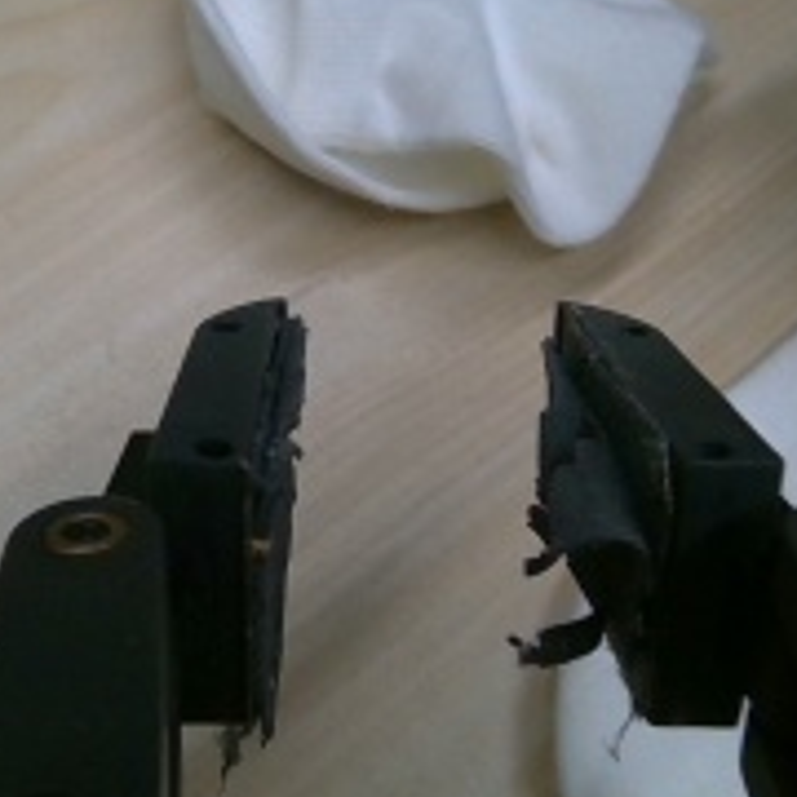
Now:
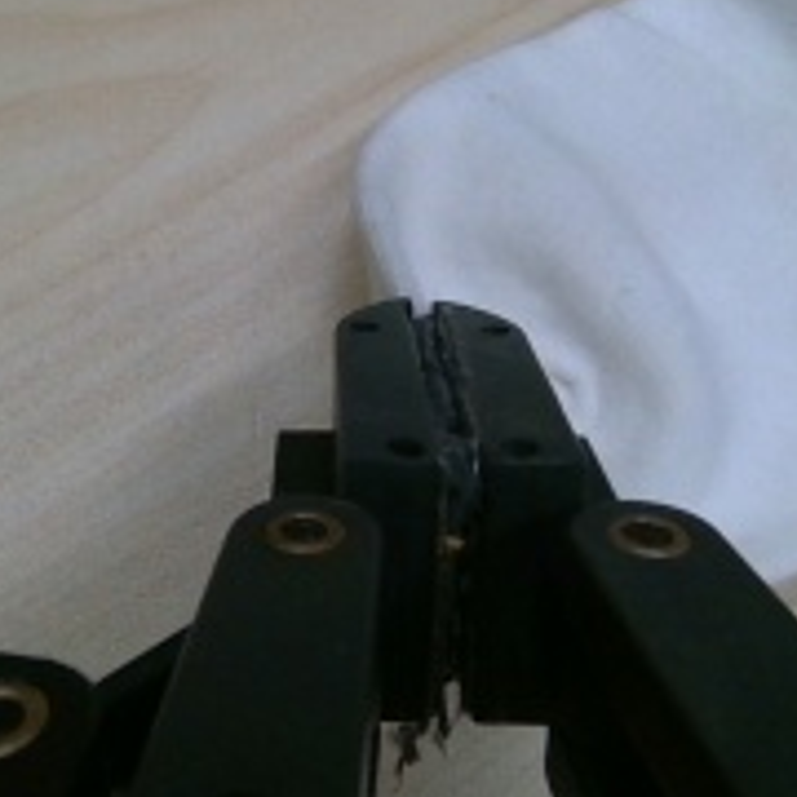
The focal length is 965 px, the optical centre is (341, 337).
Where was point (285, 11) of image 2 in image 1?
[133, 16]
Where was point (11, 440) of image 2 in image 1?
out of view
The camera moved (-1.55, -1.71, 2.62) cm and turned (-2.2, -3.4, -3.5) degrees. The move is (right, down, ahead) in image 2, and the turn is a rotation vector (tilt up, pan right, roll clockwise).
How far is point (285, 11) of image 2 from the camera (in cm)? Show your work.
Same point in image 1: (133, 16)
Lens distortion: small
Corrected for the turn = (133, 16) rotated by (2.2, 3.4, 3.5) degrees = (211, -33)
Disparity in x = 211 - 285 = -74 px
Pixels from centre = 211 - 341 = -130 px
Depth = (focal length · move right - pixels from centre · move ahead) / disparity = (965 · (-1.55) - (-130) · 2.62) / (-74) = (-1495.75 - (-340.6)) / (-74) = -1155.15 / (-74) = 15.6 cm
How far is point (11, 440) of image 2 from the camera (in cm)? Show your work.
Same point in image 1: out of view, so can't triangulate
Depth ≈ 11.7 cm
